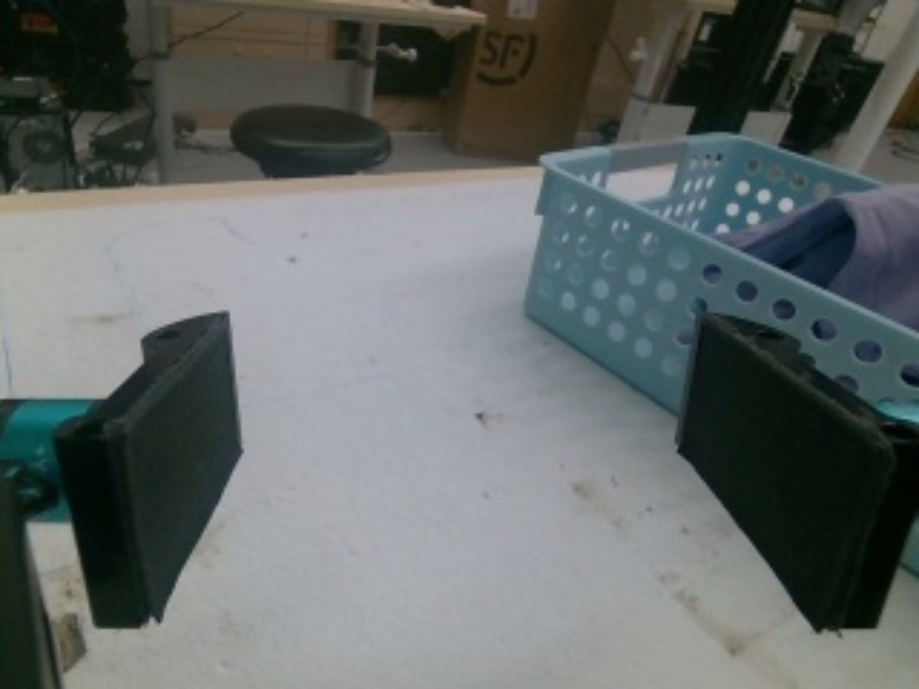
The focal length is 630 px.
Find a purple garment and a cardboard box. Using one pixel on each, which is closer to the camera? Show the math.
Purple garment: pixel (906, 248), depth ≈ 25.5 cm
Cardboard box: pixel (524, 61), depth ≈ 245.0 cm
Comparison: 25.5 < 245.0
Answer: purple garment
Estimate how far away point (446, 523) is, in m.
0.217
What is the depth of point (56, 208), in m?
0.371
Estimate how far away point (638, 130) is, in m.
2.222
